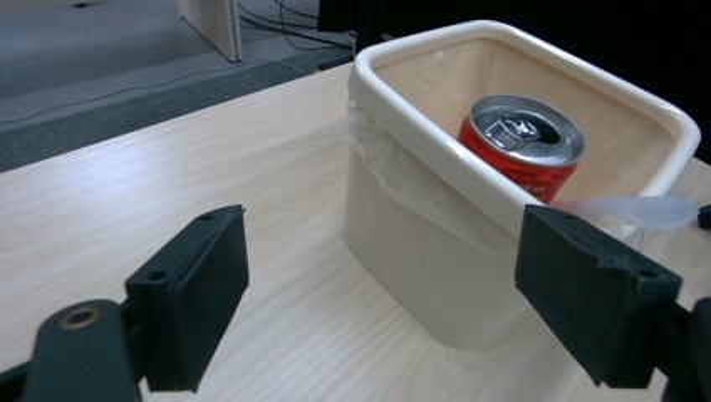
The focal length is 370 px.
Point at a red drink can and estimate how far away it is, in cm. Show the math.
Position in the image: (522, 144)
Opposite edges: (476, 103), (571, 172)
Size in the image = √((571 − 476)² + (172 − 103)²) = 117 px
Physical size ≈ 5.4 cm
Distance = focal length × physical size / size in the image = 370 × 5.4 / 117 = 17.1 cm
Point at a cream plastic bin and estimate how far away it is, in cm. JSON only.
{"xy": [411, 218], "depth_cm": 20.9}
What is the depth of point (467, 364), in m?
0.249
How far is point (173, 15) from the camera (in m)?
1.866
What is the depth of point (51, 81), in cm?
139.7
